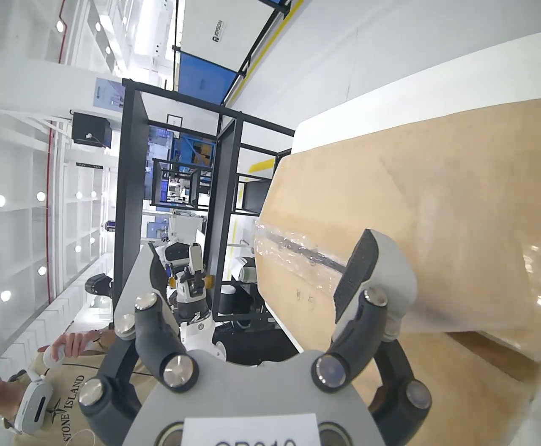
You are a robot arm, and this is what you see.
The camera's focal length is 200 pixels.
**Question:** Which is farther away in this picture, point (x=451, y=94) or point (x=117, y=81)?
1. point (x=117, y=81)
2. point (x=451, y=94)
**Answer:** 1. point (x=117, y=81)

**Question:** Checking: how far is point (x=117, y=81) from point (x=226, y=169)?
1. 527.9 centimetres
2. 340.0 centimetres
**Answer:** 2. 340.0 centimetres

**Question:** Distance from camera to point (x=378, y=32) minus distance to point (x=432, y=25): what is it?
1. 12.3 centimetres
2. 24.8 centimetres
3. 6.1 centimetres
**Answer:** 2. 24.8 centimetres

**Question:** Say whether point (x=383, y=142) is located less than 40 centimetres from the camera that shot this.
1. Yes
2. No
**Answer:** 1. Yes

